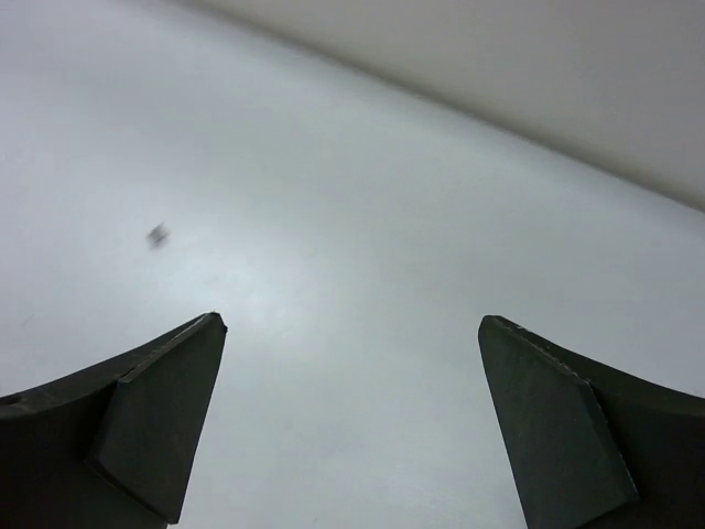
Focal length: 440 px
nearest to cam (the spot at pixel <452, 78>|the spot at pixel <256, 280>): the spot at pixel <256, 280>
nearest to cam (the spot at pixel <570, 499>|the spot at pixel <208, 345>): the spot at pixel <570, 499>
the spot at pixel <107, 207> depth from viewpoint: 39.4 centimetres
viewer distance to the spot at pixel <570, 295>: 39.5 centimetres
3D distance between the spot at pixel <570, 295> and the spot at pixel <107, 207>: 43.1 centimetres
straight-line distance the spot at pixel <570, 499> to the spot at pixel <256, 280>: 32.1 centimetres
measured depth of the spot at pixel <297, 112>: 44.3 centimetres
